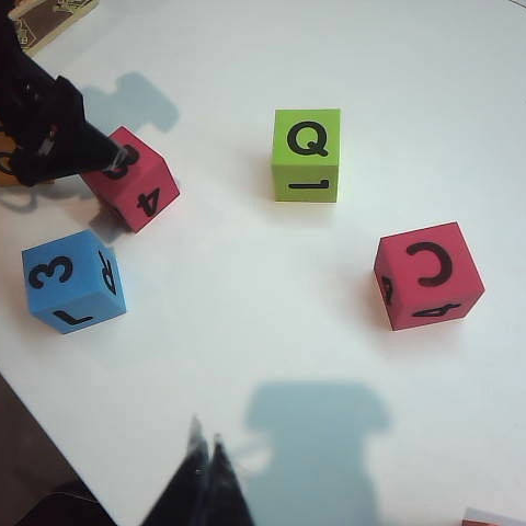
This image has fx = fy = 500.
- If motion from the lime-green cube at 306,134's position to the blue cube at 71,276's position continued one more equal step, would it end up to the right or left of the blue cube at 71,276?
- left
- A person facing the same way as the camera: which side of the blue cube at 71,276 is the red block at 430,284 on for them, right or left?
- right
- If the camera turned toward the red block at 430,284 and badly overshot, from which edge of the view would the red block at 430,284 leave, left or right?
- left
